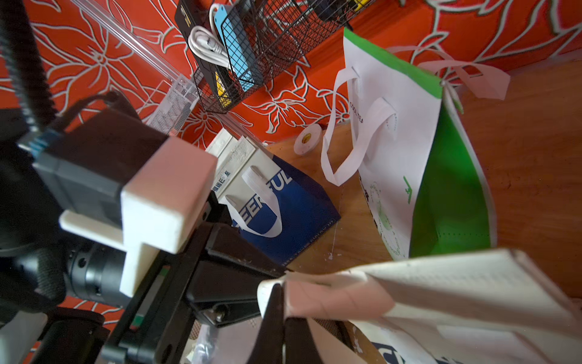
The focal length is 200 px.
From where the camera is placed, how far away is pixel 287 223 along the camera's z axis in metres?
0.434

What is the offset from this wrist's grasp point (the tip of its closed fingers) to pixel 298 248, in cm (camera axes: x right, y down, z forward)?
(3.1, 10.4, 37.7)

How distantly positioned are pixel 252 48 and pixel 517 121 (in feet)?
1.613

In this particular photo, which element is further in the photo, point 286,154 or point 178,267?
point 286,154

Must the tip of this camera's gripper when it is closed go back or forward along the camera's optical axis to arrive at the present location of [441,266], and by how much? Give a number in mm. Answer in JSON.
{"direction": "back", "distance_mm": 34}

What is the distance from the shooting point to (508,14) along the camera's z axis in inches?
12.44

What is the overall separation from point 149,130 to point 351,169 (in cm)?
21.5

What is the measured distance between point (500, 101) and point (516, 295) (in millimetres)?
436

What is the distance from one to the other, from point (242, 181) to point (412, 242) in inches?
11.49

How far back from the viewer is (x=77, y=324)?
30.6 centimetres

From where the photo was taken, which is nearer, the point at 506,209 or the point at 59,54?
the point at 506,209

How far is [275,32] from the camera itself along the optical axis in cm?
49.6

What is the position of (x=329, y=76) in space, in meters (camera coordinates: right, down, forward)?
(0.120, -0.253, 0.548)

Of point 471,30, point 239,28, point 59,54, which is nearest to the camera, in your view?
point 471,30

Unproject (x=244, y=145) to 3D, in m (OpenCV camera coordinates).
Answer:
(-0.073, -0.054, 0.369)

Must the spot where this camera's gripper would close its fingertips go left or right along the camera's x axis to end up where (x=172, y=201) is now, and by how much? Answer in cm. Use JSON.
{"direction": "left", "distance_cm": 3.7}

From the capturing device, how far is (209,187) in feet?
0.277

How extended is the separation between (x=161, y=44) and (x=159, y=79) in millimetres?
132

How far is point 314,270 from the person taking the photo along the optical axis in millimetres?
444

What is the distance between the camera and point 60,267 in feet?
0.457

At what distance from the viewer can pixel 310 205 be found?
42.1 centimetres

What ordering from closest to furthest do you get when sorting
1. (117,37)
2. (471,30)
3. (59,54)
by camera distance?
(471,30) → (59,54) → (117,37)

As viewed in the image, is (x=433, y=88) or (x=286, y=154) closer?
(x=433, y=88)

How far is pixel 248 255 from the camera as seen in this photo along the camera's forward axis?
0.135 metres

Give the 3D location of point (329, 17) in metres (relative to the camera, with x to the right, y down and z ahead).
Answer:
(0.065, -0.215, 0.293)

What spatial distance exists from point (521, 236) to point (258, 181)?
37.4 centimetres

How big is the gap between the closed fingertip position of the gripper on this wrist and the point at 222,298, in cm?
4.5
